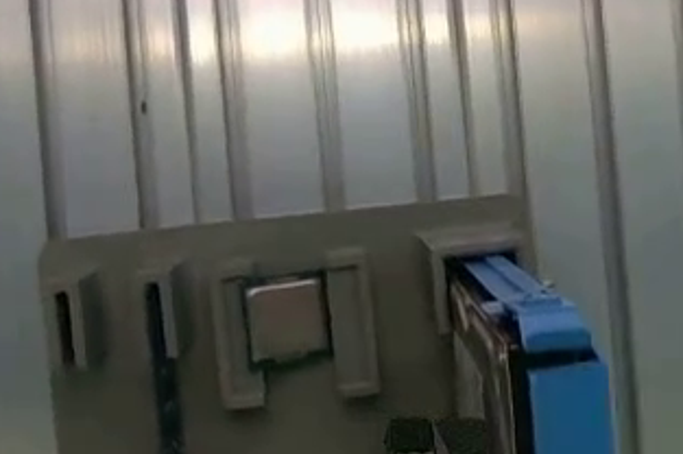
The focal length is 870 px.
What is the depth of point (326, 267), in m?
0.356
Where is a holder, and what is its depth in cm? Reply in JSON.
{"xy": [123, 452], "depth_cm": 36.1}
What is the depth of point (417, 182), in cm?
37.8
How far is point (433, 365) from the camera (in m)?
0.365
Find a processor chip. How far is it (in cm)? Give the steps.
Location: (284, 321)
Edges: (282, 279), (291, 362)
Size in pixels = sqrt((291 - 282)^2 + (362 - 279)^2) = 83 px
Actual size: about 3.4 cm
Depth = focal length * actual size / size in pixels = 870 * 3.4 / 83 = 35.6 cm
